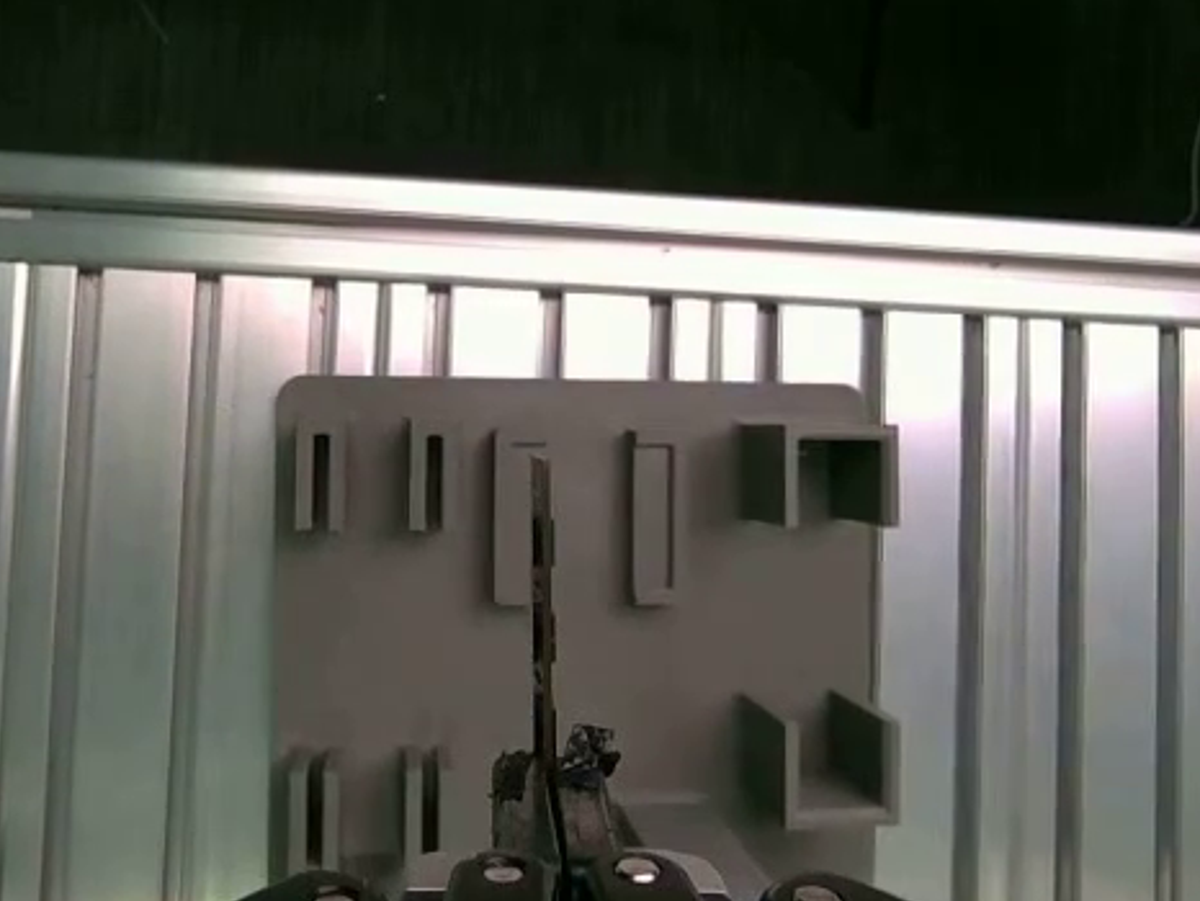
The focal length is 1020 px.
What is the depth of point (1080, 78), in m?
1.264
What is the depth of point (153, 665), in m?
0.339
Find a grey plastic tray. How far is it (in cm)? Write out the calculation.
Location: (722, 510)
Edges: (276, 630), (873, 641)
Span in the image = √((873 − 276)² + (641 − 630)²) = 597 px
Actual span ≈ 20.8 cm
Depth = focal length × actual span / span in the image = 1020 × 20.8 / 597 = 35.5 cm
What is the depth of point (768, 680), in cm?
35.5
